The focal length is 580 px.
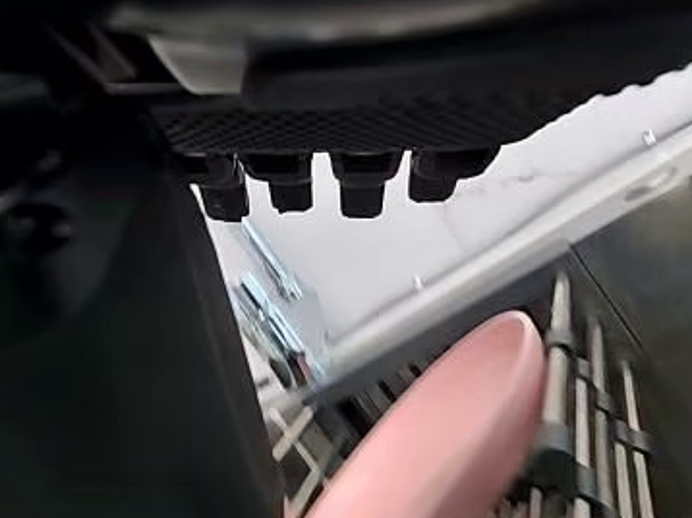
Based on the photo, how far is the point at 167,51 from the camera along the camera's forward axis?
0.057 m

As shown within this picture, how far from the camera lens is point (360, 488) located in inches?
13.03

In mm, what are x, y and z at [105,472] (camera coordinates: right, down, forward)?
(-23, 20, 53)

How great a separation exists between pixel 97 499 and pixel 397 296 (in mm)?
499

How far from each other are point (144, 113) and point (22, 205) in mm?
19

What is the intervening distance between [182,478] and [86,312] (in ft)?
0.067

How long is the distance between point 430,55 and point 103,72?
0.032 metres

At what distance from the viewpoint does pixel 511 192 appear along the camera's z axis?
1.623ft

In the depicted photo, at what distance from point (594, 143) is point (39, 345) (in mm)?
480

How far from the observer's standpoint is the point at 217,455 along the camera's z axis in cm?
6.1

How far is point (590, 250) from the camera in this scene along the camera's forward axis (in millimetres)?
328

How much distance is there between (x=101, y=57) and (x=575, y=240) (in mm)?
318

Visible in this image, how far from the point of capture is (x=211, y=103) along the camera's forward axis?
6.5cm

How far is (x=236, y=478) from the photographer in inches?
2.52

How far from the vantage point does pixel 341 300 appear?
0.568 m

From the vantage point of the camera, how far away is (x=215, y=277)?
0.070 metres

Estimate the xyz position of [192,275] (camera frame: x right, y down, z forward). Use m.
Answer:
(-0.017, 0.002, 0.063)

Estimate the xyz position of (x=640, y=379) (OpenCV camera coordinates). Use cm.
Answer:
(16.2, 6.7, 32.6)
